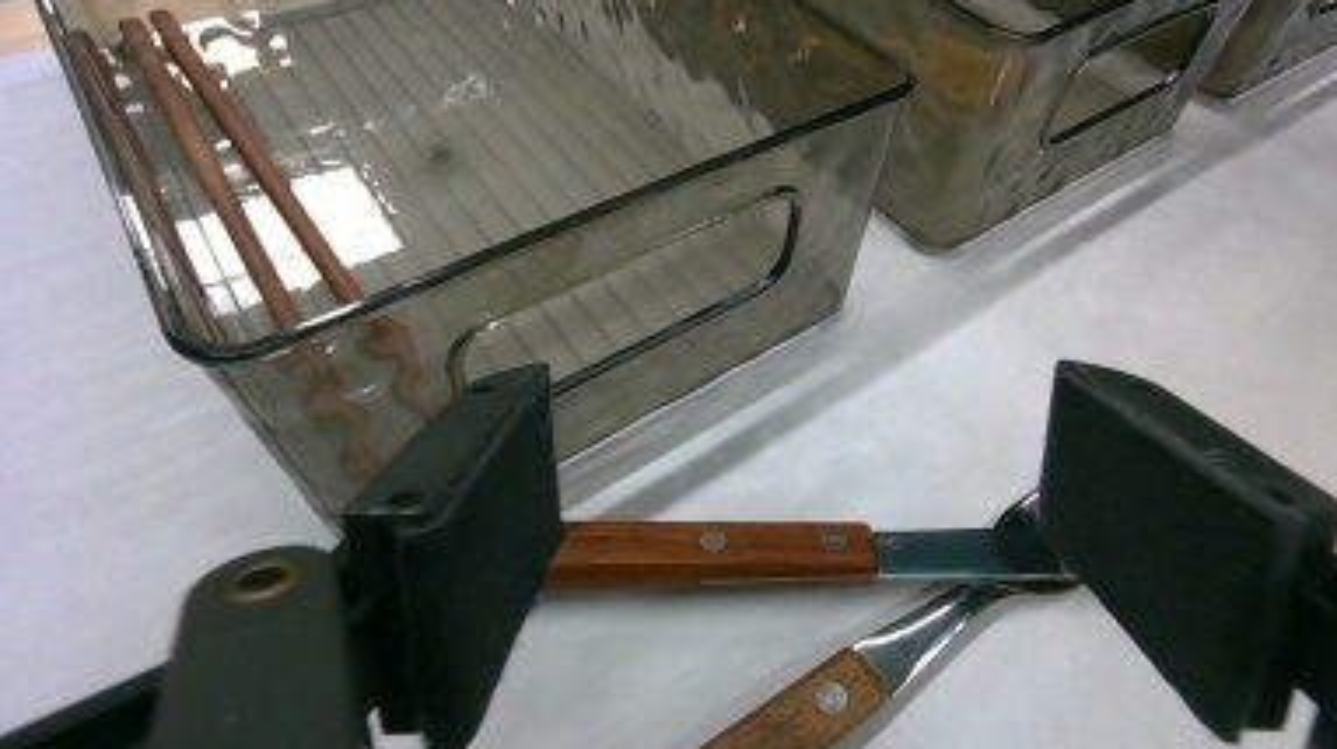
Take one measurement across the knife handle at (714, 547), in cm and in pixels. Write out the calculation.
True size ~ 1.3 cm
Edge pixels: (714, 523), (714, 582)
Size in the image = 582 - 523 = 59 px
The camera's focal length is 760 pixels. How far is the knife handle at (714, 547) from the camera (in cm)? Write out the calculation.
Depth = focal length * true size / size in the image = 760 * 1.3 / 59 = 16.7 cm
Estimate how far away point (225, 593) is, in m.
0.06
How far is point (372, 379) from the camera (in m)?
0.13
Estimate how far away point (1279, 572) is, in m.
0.07
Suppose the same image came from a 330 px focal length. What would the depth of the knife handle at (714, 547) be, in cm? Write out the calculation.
Depth = focal length * true size / size in the image = 330 * 1.3 / 59 = 7.3 cm
